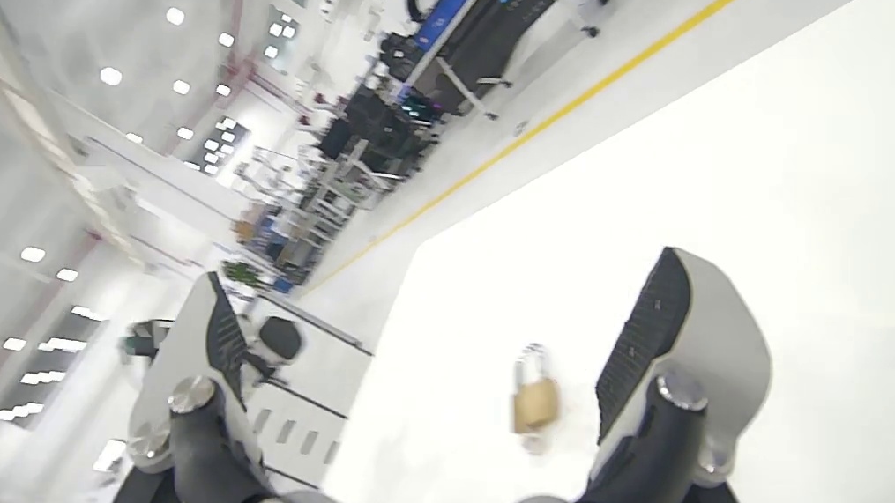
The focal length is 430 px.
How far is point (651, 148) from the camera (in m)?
0.386
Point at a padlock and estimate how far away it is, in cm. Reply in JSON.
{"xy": [537, 395], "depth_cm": 33.2}
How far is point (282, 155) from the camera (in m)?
5.490
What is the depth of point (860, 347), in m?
0.181
